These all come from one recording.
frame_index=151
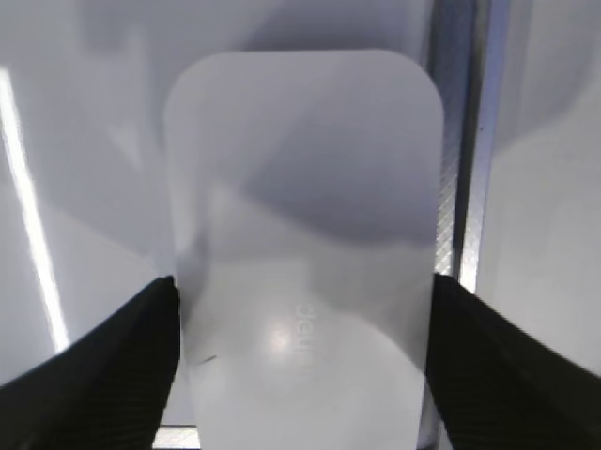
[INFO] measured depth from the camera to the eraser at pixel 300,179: 98 millimetres
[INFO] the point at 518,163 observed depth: 153 millimetres
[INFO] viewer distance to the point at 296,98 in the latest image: 93 millimetres
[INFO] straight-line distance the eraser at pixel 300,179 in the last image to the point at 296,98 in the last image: 17 millimetres
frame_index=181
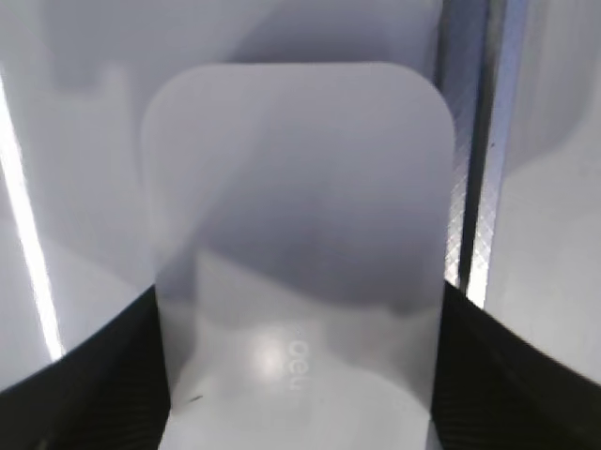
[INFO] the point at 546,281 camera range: 157 millimetres
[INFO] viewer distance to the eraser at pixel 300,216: 93 millimetres
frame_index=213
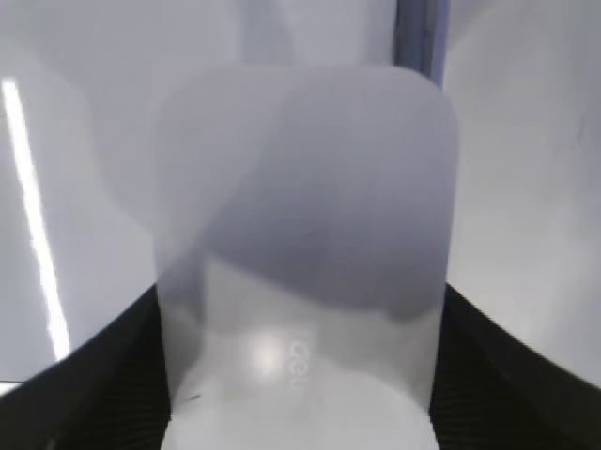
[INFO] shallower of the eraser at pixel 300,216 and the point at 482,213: The eraser at pixel 300,216
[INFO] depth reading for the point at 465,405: 85 millimetres
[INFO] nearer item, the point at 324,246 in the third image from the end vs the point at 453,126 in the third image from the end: The point at 324,246 in the third image from the end
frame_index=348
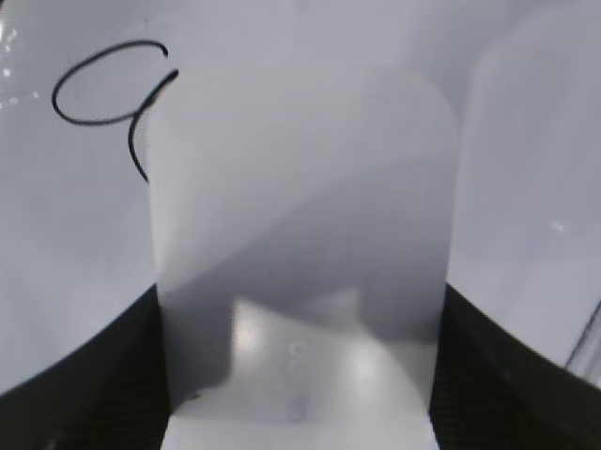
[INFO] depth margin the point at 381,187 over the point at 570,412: 30 millimetres
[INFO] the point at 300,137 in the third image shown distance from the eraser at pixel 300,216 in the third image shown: 16 millimetres
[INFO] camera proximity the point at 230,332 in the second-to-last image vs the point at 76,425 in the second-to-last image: The point at 76,425 in the second-to-last image
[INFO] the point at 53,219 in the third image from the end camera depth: 147 millimetres
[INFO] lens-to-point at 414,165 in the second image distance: 91 millimetres
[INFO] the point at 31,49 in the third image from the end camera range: 128 millimetres
